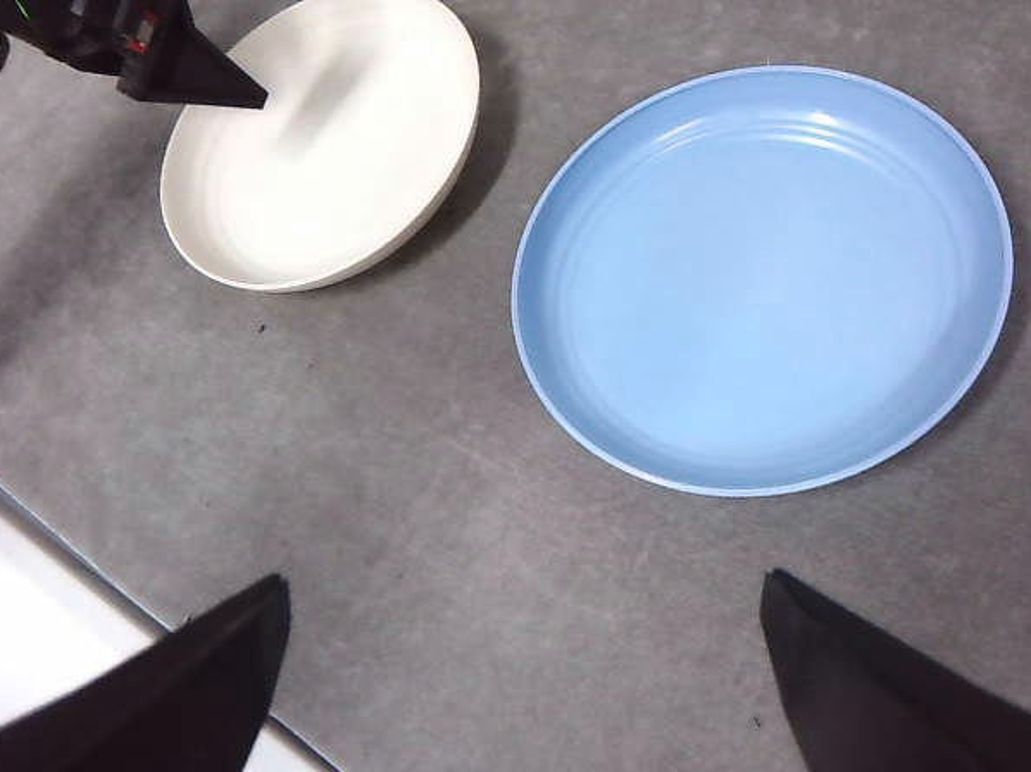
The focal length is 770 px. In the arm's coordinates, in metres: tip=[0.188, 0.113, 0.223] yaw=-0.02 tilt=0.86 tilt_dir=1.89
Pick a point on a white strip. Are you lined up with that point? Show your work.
White strip: at (26, 628)
Spot straight below the gripper: (712, 700)
Offset right in the image ~ -0.347 m
Offset up in the image ~ 0.038 m
Image right, in the arm's axes = (cos(yaw), sin(yaw)) = (cos(-0.02), sin(-0.02)) = (1.000, -0.020)
Image up, in the arm's axes = (-sin(yaw), cos(yaw)) = (0.020, 1.000)
Move = offset right * image right + offset up * image up = -0.347 * (1.000, -0.020) + 0.038 * (0.020, 1.000) = (-0.346, 0.045) m
Goal = tip + move = (0.188, 0.113) + (-0.346, 0.045) = (-0.158, 0.158) m
Distance to move = sqrt((-0.346)**2 + 0.045**2) = 0.349 m
Lined up (within 0.02 m)? 0.349 >= 0.02, so no
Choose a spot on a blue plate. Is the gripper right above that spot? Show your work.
Blue plate: at (762, 278)
Spot straight below the gripper: (712, 700)
Offset right in the image ~ 0.039 m
Offset up in the image ~ 0.172 m
Image right, in the arm's axes = (cos(yaw), sin(yaw)) = (cos(-0.02), sin(-0.02)) = (1.000, -0.020)
Image up, in the arm's axes = (-sin(yaw), cos(yaw)) = (0.020, 1.000)
Move = offset right * image right + offset up * image up = 0.039 * (1.000, -0.020) + 0.172 * (0.020, 1.000) = (0.042, 0.171) m
Goal = tip + move = (0.188, 0.113) + (0.042, 0.171) = (0.230, 0.284) m
Distance to move = sqrt(0.042**2 + 0.171**2) = 0.176 m
Lined up (within 0.02 m)? 0.176 >= 0.02, so no
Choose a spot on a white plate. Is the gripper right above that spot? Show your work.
White plate: at (331, 155)
Spot straight below the gripper: (712, 700)
Offset right in the image ~ -0.183 m
Offset up in the image ~ 0.289 m
Image right, in the arm's axes = (cos(yaw), sin(yaw)) = (cos(-0.02), sin(-0.02)) = (1.000, -0.020)
Image up, in the arm's axes = (-sin(yaw), cos(yaw)) = (0.020, 1.000)
Move = offset right * image right + offset up * image up = -0.183 * (1.000, -0.020) + 0.289 * (0.020, 1.000) = (-0.177, 0.293) m
Goal = tip + move = (0.188, 0.113) + (-0.177, 0.293) = (0.011, 0.406) m
Distance to move = sqrt((-0.177)**2 + 0.293**2) = 0.342 m
Lined up (within 0.02 m)? 0.342 >= 0.02, so no
